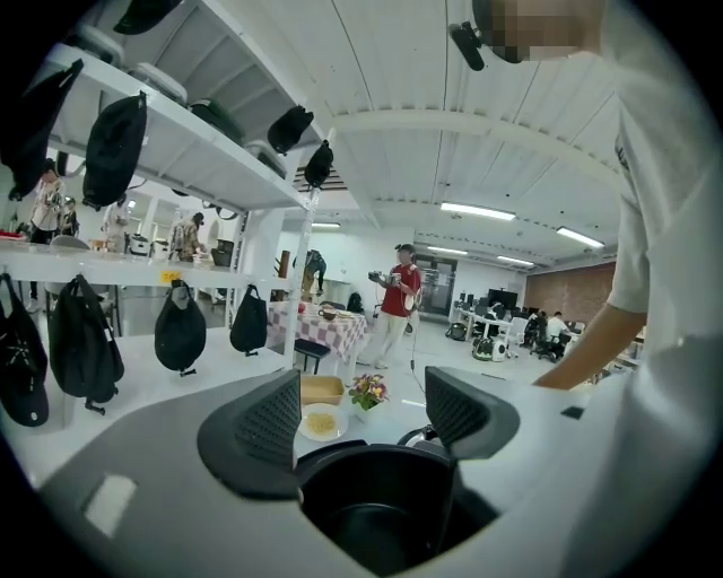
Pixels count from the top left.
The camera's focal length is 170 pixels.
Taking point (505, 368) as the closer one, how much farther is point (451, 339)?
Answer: by 5.3 ft
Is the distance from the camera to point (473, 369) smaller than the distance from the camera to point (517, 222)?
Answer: yes
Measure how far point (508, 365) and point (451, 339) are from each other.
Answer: Best guess: 5.2 ft.
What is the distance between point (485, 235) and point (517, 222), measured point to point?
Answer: They're about 3.5 ft apart.
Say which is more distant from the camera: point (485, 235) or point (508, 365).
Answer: It's point (485, 235).
